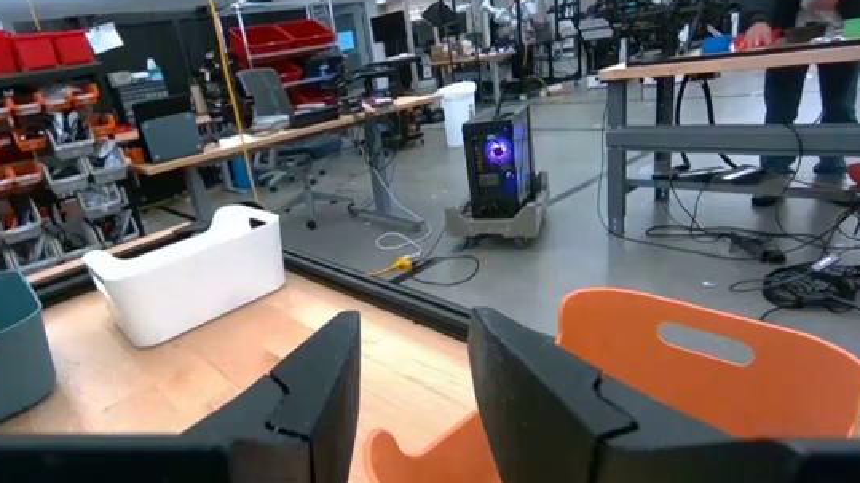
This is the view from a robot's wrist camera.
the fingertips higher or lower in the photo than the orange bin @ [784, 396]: Higher.
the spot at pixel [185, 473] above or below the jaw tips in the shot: Below.
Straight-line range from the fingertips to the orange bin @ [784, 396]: 25.0 centimeters.
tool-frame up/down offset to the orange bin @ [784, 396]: Down by 10.4 centimeters.
